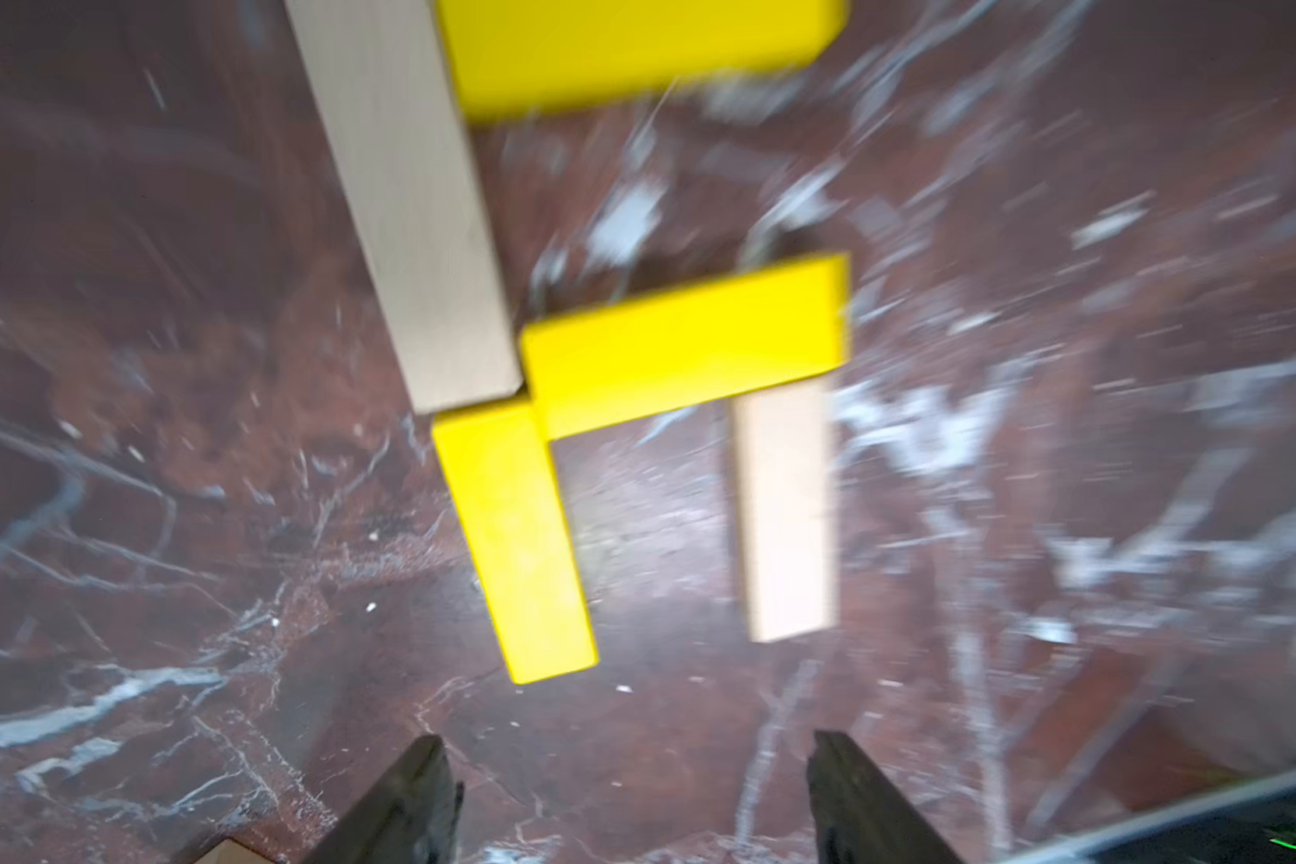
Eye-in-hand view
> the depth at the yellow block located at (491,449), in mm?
Around 151 mm.
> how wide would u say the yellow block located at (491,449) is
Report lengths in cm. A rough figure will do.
Around 3 cm.
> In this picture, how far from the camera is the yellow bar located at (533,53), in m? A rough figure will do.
Around 0.12 m.
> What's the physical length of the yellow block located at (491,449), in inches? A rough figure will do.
Around 4 in.
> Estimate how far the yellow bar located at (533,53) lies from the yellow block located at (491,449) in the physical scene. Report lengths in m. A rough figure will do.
Around 0.09 m.
